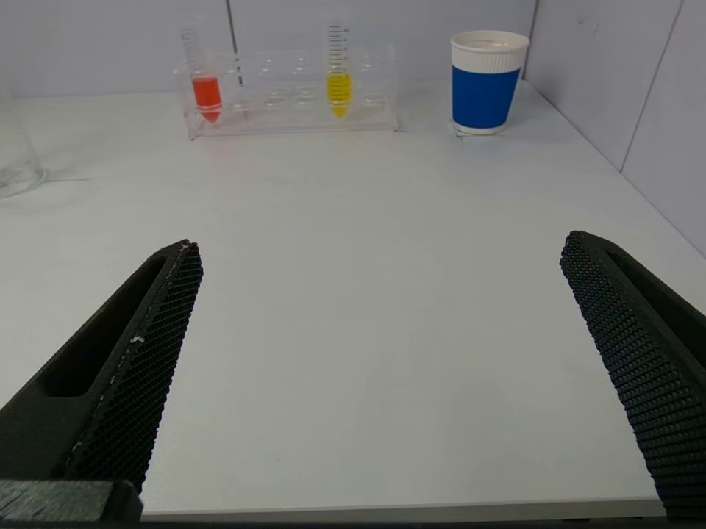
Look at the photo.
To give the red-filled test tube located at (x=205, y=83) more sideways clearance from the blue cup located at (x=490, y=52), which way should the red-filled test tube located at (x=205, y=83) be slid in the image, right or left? left
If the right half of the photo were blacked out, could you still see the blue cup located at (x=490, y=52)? no
